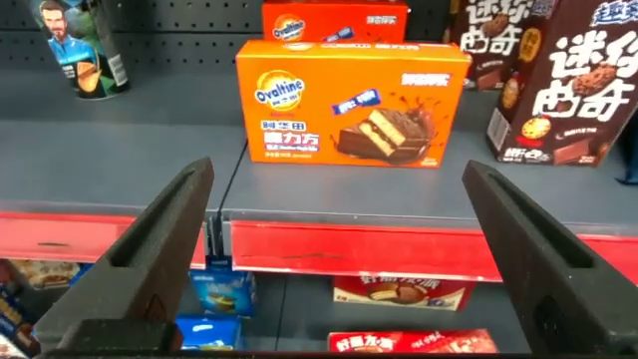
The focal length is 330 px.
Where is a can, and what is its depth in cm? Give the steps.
Pixel: (72, 21)
Endpoints: (54, 55), (109, 28)
Size in the image = √((109 − 54)² + (55 − 28)²) = 61 px
True size ≈ 7.3 cm
Distance from the camera = focal length × true size / size in the image = 330 × 7.3 / 61 = 39.5 cm
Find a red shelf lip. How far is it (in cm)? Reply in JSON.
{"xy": [43, 235], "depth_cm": 26.6}
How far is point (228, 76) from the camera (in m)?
0.482
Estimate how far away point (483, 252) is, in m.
0.248
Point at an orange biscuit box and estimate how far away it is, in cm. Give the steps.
Pixel: (349, 104)
Endpoints: (241, 99), (455, 106)
Size in the image = √((455 − 241)² + (106 − 99)²) = 214 px
True size ≈ 17.2 cm
Distance from the camera = focal length × true size / size in the image = 330 × 17.2 / 214 = 26.5 cm
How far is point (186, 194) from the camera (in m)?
0.098
